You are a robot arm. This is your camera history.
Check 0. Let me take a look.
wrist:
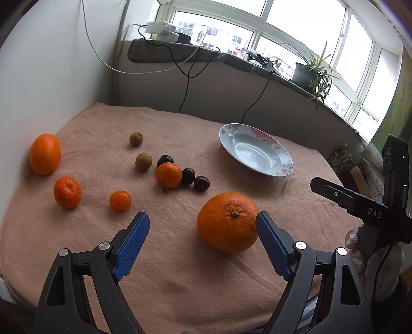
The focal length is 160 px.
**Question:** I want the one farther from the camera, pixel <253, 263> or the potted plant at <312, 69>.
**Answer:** the potted plant at <312, 69>

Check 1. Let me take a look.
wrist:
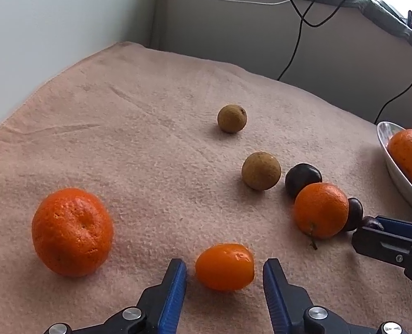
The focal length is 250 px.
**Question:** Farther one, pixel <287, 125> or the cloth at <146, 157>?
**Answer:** pixel <287, 125>

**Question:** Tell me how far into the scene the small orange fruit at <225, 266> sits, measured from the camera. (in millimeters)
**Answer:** 107mm

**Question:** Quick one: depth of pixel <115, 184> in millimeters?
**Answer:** 151mm

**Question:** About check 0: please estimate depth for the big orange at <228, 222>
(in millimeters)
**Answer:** 148mm

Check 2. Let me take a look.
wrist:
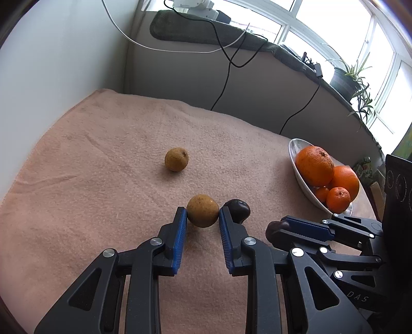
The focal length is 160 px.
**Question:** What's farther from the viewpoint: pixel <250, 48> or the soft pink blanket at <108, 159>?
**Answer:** pixel <250, 48>

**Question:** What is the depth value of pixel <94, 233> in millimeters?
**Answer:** 99mm

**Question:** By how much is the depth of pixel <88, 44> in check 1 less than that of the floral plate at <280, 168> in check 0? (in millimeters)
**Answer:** 42mm

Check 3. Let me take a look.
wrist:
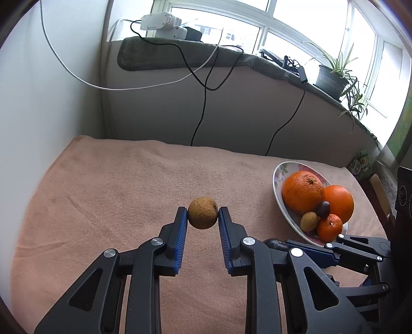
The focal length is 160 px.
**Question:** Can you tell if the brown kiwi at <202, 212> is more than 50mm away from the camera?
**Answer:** yes

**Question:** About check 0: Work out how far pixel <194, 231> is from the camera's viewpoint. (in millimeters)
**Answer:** 182mm

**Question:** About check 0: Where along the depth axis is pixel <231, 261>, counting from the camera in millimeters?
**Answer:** 162mm

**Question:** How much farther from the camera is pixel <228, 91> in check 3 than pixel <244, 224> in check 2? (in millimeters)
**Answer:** 195mm

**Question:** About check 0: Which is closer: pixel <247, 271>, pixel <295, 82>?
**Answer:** pixel <247, 271>

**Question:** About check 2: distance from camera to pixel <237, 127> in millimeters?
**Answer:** 268mm

